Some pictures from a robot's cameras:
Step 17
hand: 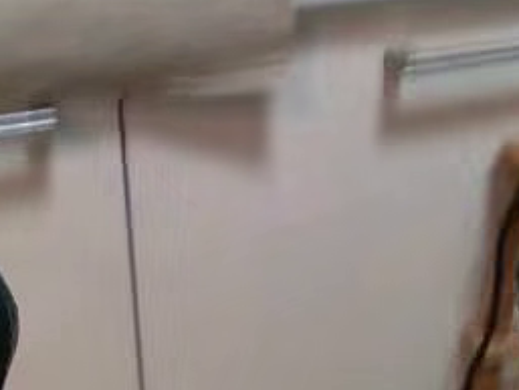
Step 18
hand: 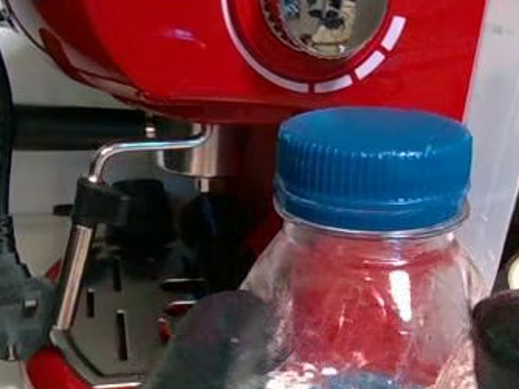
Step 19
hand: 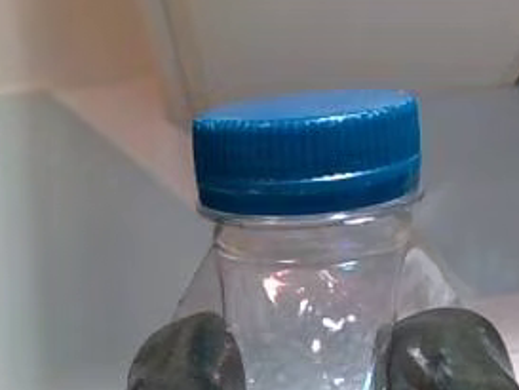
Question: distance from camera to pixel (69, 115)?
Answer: About 28.0in.

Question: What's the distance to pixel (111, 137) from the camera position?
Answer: Around 27.6in.

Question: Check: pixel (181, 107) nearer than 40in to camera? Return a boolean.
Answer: True

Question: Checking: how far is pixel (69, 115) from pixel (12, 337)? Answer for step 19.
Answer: Estimated: 8.2in.

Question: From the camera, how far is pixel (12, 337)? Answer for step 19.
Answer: Close to 25.4in.

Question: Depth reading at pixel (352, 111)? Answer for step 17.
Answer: Close to 23.6in.

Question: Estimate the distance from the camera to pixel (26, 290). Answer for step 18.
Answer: 12.3in or so.

